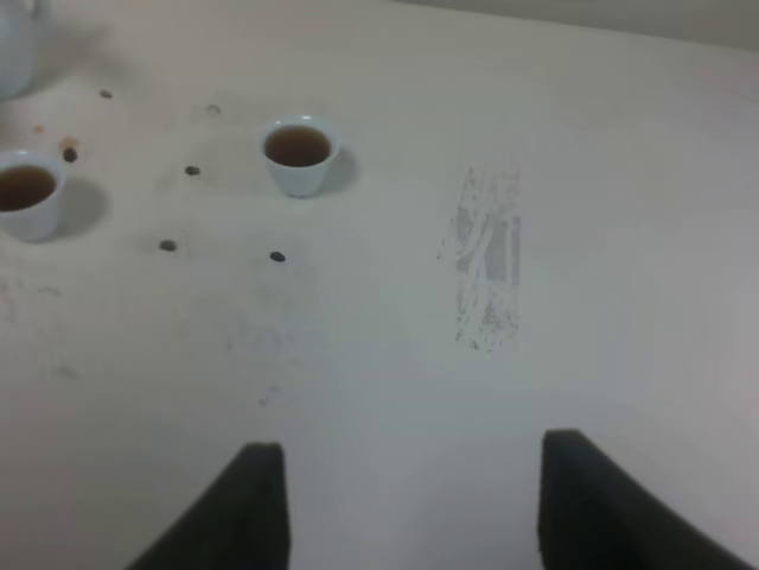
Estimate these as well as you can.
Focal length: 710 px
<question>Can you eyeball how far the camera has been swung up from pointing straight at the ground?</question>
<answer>40°</answer>
